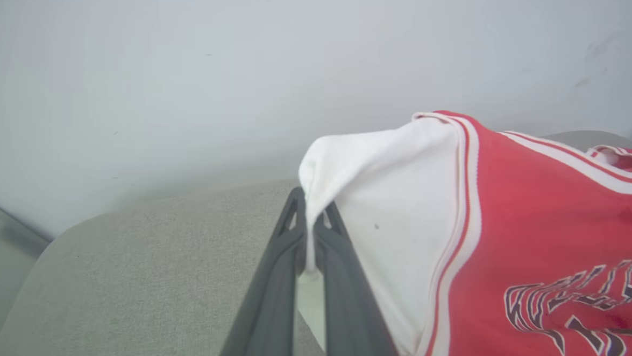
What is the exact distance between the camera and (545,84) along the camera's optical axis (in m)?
0.546

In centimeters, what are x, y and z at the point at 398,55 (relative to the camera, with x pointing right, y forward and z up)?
(14.9, 46.4, 22.1)

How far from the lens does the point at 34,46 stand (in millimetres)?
378

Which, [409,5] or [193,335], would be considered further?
[409,5]

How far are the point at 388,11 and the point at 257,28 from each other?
211mm

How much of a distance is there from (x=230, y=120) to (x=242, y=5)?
0.207 metres

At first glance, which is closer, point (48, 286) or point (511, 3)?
point (48, 286)

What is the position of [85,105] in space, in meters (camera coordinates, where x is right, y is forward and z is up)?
(-0.412, 0.458, 0.129)

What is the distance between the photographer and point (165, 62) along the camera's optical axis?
1.392ft

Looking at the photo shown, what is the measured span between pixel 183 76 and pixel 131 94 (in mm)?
101

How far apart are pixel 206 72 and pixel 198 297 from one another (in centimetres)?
35.2

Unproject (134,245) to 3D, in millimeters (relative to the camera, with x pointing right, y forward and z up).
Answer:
(-246, 355, -92)

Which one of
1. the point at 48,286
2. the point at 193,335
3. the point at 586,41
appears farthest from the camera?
the point at 586,41

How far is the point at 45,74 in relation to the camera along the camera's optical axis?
0.409 m

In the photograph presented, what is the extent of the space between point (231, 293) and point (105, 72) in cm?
41.2

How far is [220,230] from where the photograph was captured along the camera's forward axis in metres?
0.366

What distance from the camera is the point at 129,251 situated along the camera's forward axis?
35.0cm

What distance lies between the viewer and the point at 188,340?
272 millimetres

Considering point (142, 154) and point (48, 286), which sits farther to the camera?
point (142, 154)

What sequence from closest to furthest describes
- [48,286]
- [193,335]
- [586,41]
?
1. [193,335]
2. [48,286]
3. [586,41]

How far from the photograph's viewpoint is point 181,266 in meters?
0.330

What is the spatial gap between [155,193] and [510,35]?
0.763 metres

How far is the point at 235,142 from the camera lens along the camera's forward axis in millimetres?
559
